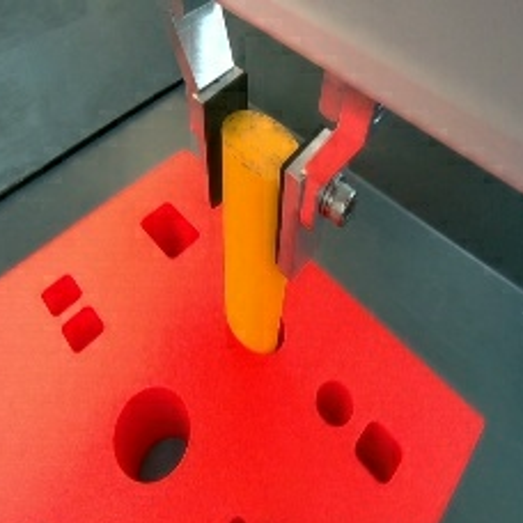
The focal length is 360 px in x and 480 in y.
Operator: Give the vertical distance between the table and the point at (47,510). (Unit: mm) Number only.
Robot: 49
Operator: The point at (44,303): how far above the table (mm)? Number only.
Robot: 49
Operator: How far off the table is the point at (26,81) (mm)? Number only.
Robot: 42
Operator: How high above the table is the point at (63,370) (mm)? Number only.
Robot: 48
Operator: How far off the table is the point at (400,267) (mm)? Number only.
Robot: 0
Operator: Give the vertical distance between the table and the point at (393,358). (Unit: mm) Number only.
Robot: 48
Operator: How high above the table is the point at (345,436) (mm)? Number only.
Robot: 48
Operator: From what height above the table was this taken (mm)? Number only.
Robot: 208
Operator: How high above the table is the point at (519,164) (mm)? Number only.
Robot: 171
